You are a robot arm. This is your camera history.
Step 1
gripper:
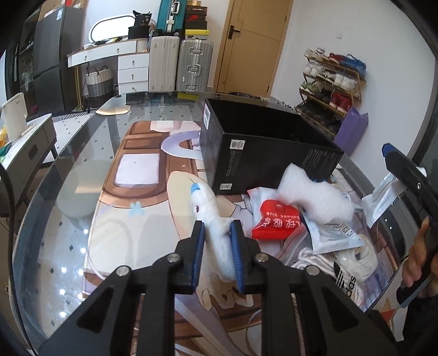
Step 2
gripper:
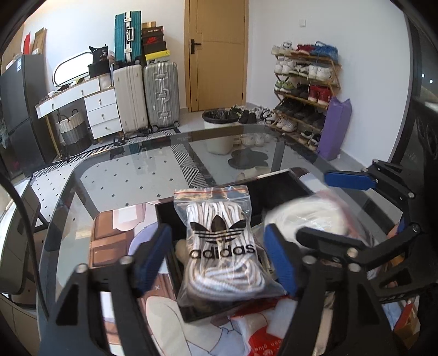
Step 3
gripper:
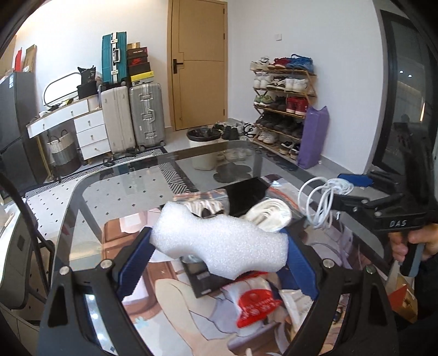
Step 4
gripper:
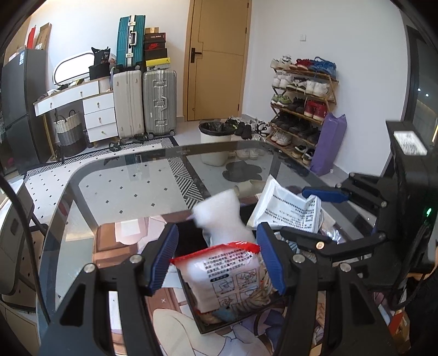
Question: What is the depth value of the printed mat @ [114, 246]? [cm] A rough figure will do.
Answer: 21

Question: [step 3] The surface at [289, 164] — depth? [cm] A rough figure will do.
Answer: 52

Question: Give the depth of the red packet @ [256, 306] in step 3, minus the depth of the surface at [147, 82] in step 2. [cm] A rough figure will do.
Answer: -119

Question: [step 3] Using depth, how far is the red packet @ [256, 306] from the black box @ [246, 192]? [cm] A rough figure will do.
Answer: 19

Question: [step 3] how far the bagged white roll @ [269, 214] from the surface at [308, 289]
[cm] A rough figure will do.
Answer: 18

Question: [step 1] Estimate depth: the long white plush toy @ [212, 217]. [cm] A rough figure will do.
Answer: 13

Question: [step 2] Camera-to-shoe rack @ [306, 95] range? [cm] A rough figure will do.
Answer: 124

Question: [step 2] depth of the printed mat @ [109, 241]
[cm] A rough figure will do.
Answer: 20

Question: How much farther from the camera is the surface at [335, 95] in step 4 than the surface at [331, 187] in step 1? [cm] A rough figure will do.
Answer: 92

